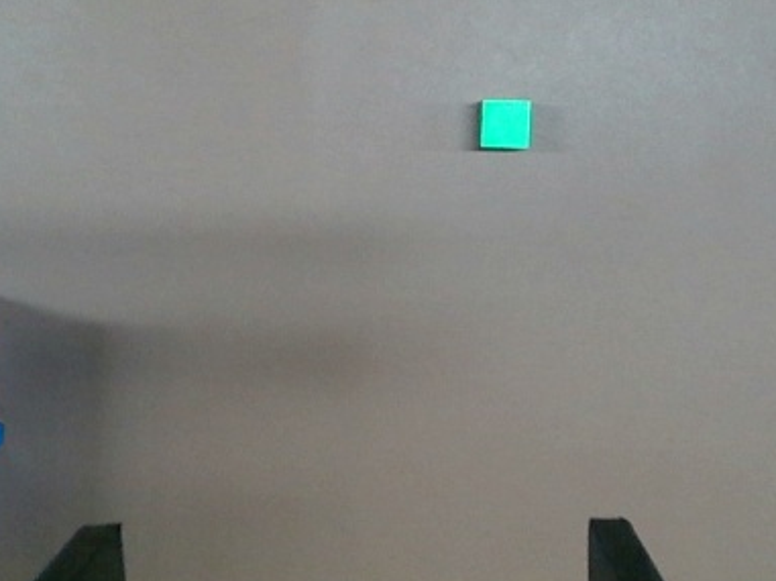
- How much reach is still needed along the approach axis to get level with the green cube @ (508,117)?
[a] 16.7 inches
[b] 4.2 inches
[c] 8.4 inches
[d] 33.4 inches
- [a]
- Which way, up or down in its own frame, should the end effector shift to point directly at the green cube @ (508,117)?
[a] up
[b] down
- [a]
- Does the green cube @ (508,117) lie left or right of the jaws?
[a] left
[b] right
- [b]
